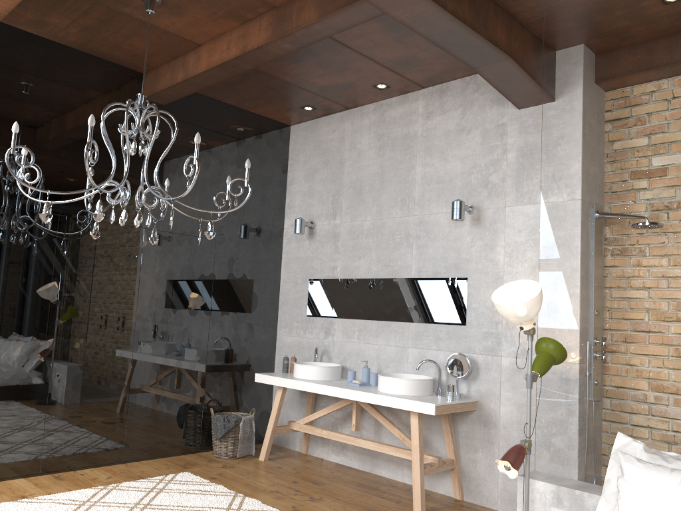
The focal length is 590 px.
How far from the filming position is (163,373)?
5.25 metres

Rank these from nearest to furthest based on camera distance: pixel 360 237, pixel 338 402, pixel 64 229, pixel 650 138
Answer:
pixel 650 138
pixel 64 229
pixel 338 402
pixel 360 237

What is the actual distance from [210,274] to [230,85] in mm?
1764

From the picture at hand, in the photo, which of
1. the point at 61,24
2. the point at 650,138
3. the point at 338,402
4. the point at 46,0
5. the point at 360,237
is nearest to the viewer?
the point at 650,138

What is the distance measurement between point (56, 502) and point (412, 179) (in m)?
3.62

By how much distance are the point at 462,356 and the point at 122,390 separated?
111 inches

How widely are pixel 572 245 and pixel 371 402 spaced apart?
1.91 meters

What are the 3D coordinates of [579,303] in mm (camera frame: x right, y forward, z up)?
(1376, 3395, -278)

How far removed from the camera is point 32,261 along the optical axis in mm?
4495

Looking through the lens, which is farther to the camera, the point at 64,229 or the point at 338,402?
the point at 338,402

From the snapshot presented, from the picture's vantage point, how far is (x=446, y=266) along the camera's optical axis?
4813 millimetres

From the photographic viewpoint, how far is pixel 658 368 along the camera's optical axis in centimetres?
307

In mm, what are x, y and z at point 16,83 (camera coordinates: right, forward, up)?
(-2445, 4456, 1299)

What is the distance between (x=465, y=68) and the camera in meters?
4.73

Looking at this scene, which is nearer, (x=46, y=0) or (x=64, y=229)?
(x=46, y=0)

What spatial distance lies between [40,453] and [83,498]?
747mm

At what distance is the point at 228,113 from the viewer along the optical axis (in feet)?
19.2

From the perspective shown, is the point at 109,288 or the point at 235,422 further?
the point at 235,422

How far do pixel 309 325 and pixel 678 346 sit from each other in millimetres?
3502

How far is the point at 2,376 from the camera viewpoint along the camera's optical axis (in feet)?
14.2

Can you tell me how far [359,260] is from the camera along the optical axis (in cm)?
549

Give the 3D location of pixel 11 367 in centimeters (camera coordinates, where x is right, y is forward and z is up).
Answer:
(-243, 436, -83)

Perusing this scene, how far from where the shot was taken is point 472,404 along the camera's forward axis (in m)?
4.42
